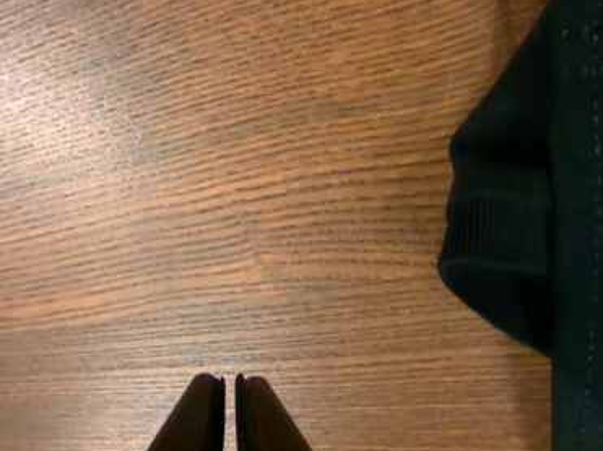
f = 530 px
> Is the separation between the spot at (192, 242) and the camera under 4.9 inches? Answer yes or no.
no
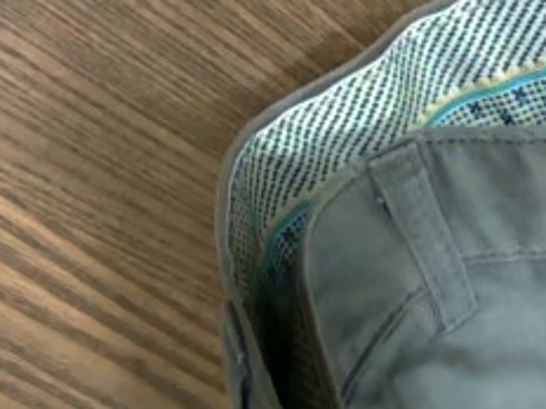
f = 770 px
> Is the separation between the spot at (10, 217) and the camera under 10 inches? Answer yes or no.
yes
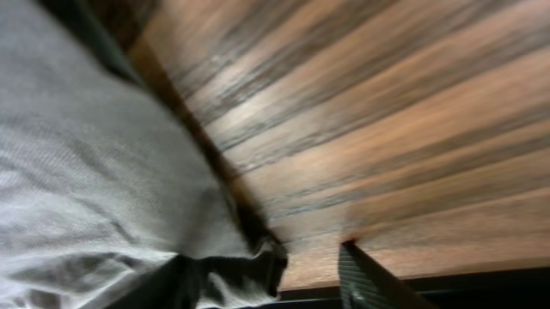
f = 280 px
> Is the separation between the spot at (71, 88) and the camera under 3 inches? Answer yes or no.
yes
